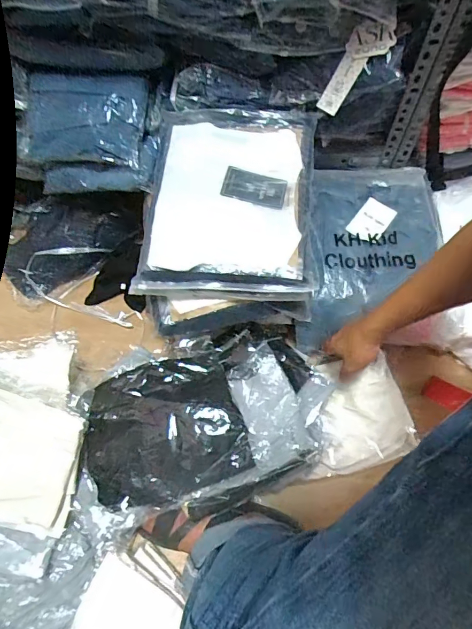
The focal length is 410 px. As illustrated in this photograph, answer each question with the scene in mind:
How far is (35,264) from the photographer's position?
0.827 meters

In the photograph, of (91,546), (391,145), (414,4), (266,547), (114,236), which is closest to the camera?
(266,547)

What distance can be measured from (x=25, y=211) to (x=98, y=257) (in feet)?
0.654

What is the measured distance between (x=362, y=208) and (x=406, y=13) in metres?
0.287

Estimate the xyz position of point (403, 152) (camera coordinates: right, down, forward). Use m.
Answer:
(0.312, -0.302, 0.769)

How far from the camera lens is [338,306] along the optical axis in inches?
27.38

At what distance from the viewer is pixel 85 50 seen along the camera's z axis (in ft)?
2.059

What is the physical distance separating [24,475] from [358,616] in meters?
0.555

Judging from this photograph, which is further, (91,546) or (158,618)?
(91,546)

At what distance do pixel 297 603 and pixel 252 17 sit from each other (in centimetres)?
67.2

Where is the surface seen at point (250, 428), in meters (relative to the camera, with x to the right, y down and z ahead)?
(0.022, 0.173, 0.631)

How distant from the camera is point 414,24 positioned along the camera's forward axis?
0.556m

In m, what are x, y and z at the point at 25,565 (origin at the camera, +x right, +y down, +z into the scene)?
(-0.300, 0.359, 0.593)

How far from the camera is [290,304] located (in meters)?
0.649

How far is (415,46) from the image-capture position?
581 mm

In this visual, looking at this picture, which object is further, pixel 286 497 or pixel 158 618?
pixel 286 497

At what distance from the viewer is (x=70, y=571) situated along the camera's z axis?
0.612 meters

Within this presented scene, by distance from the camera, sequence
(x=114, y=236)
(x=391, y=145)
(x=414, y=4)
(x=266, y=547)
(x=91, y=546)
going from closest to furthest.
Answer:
1. (x=266, y=547)
2. (x=414, y=4)
3. (x=91, y=546)
4. (x=391, y=145)
5. (x=114, y=236)

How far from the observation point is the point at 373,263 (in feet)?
2.283

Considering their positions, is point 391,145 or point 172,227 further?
point 391,145

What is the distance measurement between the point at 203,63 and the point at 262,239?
0.291 m

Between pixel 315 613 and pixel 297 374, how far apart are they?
1.588 feet

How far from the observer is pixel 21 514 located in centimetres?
60.4
